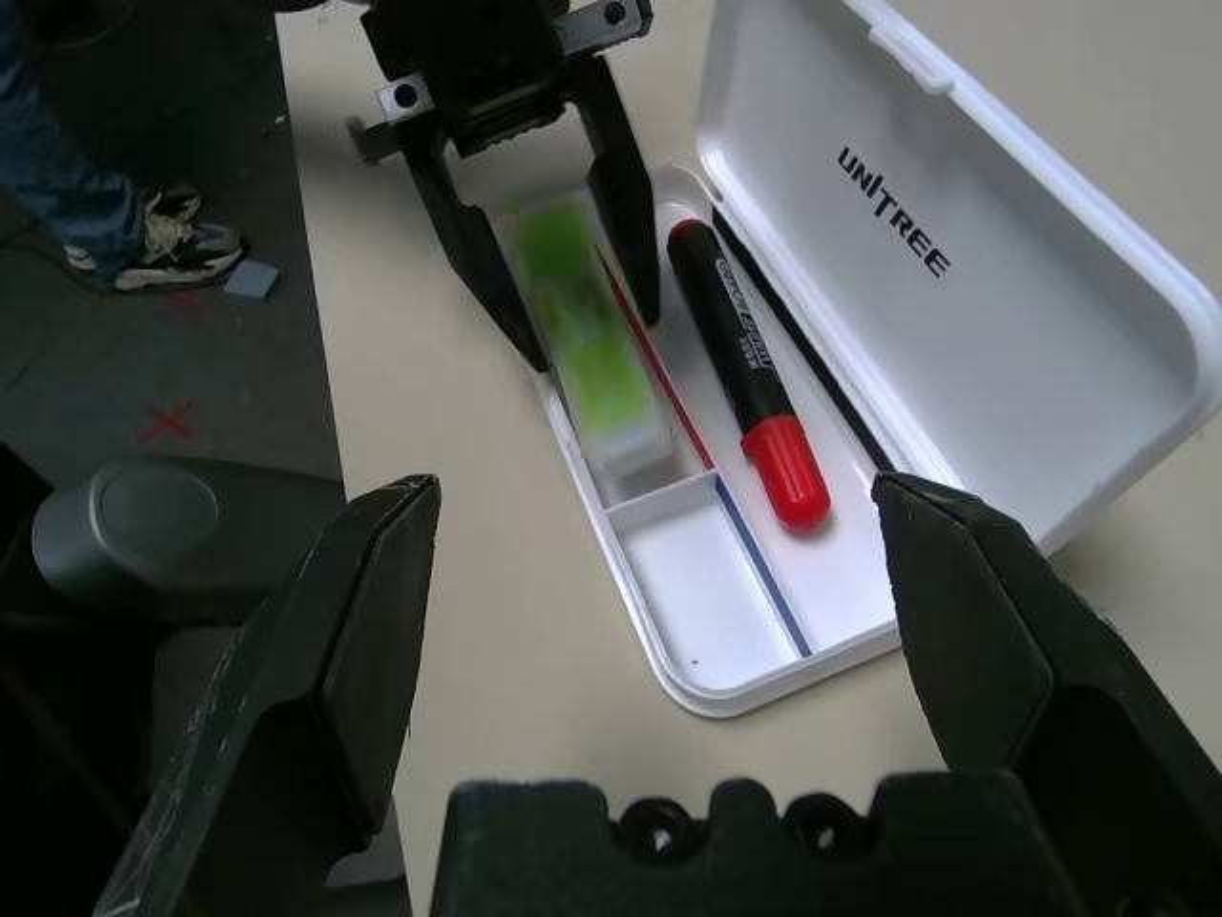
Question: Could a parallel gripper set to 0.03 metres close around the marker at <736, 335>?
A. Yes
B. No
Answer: A. Yes

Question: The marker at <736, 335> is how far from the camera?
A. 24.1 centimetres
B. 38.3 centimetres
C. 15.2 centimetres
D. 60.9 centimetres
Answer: A. 24.1 centimetres

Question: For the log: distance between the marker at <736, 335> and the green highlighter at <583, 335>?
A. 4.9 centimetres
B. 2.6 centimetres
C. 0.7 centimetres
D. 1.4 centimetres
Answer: A. 4.9 centimetres

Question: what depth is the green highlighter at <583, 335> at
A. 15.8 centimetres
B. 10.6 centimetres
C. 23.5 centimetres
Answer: C. 23.5 centimetres

